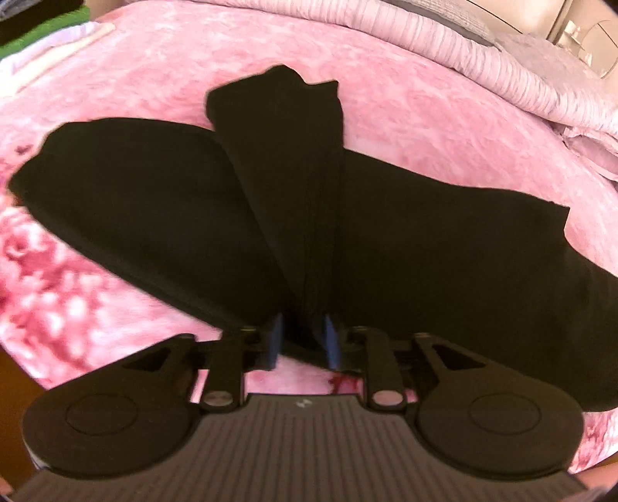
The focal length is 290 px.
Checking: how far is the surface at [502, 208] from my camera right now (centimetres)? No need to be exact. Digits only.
23

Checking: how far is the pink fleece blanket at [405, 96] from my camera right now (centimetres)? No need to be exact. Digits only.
42

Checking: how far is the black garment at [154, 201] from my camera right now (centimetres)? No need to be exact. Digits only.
20

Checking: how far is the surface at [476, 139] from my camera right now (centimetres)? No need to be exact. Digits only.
40

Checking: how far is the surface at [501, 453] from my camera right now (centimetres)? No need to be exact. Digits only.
4

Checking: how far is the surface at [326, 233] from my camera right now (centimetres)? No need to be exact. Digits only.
19

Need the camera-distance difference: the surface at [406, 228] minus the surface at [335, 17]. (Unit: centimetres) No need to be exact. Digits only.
-34

